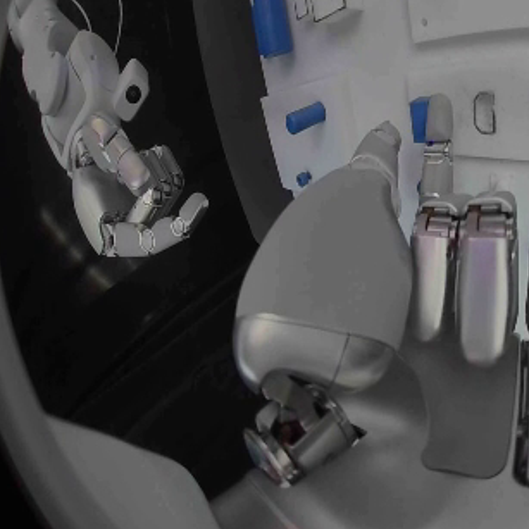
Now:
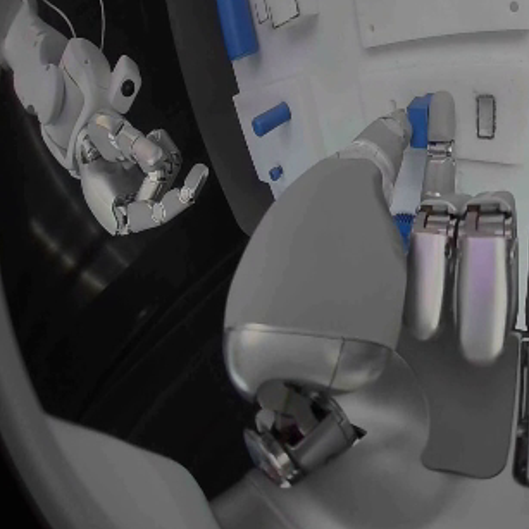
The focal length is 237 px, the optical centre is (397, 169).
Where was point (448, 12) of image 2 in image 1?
[507, 7]
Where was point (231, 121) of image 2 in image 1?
[256, 126]
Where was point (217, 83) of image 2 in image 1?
[244, 84]
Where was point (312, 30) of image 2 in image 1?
[355, 26]
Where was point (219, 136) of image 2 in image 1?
[241, 143]
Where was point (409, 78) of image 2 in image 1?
[463, 74]
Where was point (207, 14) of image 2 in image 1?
[237, 15]
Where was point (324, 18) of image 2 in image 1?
[369, 14]
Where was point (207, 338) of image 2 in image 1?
[212, 351]
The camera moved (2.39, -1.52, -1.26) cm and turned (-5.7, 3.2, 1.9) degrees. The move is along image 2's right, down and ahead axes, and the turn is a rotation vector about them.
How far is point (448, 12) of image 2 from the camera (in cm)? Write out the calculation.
Match in image 1: (507, 7)
Lens distortion: too large to triangulate
Depth by eye ≈ 12.0 cm
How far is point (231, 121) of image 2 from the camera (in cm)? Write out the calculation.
Match in image 1: (256, 126)
Lens distortion: too large to triangulate
Depth by eye ≈ 30.0 cm
